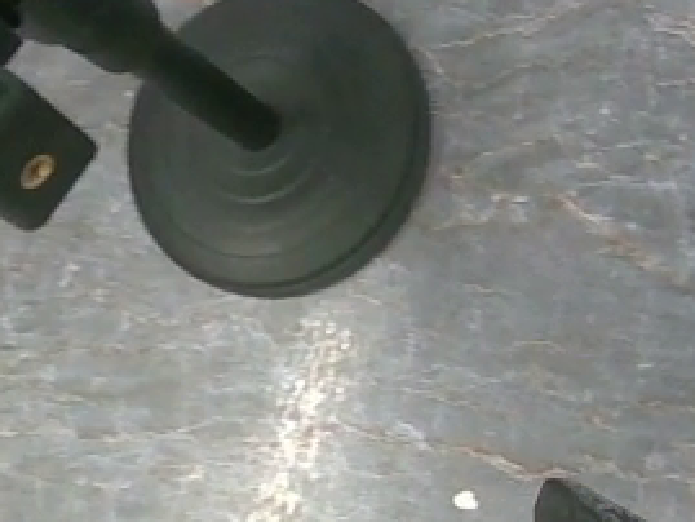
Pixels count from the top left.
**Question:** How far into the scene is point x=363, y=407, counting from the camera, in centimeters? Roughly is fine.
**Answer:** 35 centimeters

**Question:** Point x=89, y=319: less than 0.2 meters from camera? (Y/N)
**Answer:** N

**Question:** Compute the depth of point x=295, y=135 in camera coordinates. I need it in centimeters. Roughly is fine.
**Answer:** 35 centimeters

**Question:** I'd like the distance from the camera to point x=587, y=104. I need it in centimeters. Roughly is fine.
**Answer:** 34 centimeters

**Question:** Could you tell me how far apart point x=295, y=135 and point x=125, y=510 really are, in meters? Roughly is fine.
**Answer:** 0.15 meters

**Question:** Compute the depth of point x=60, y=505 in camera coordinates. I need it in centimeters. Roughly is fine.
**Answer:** 38 centimeters

